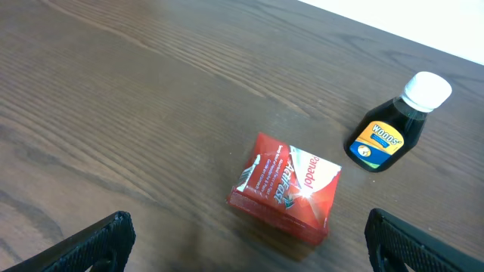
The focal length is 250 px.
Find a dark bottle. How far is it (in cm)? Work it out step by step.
Location: (386, 135)
Opposite edges: (357, 163), (442, 78)
Span in the image = sqrt((442 - 357)**2 + (163 - 78)**2) = 120 px
Physical span ~ 11.1 cm
Depth = focal length * physical span / span in the image = 250 * 11.1 / 120 = 23.1 cm
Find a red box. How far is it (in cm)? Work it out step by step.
Location: (284, 191)
Opposite edges: (246, 167), (330, 207)
Span in the image = sqrt((330 - 246)**2 + (207 - 167)**2) = 93 px
Physical span ~ 7.8 cm
Depth = focal length * physical span / span in the image = 250 * 7.8 / 93 = 21.0 cm
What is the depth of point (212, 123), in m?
0.280
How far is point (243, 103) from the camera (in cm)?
30.9
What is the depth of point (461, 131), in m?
0.342
